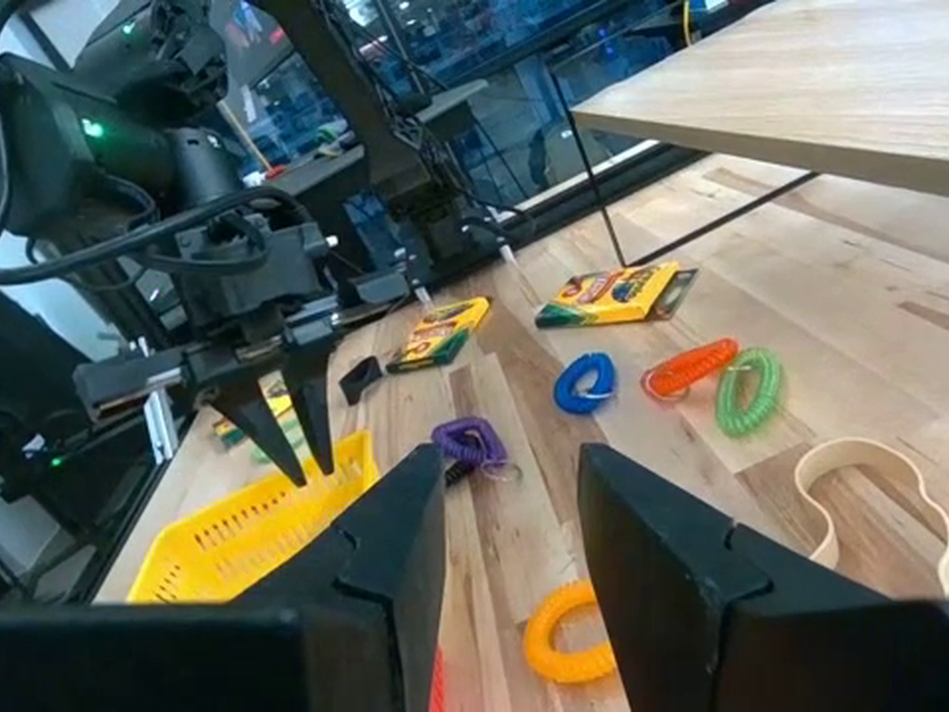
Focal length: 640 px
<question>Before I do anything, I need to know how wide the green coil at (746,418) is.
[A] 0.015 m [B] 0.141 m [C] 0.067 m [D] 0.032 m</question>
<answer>[D] 0.032 m</answer>
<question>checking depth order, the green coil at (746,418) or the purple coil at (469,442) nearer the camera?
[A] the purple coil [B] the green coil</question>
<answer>[B] the green coil</answer>
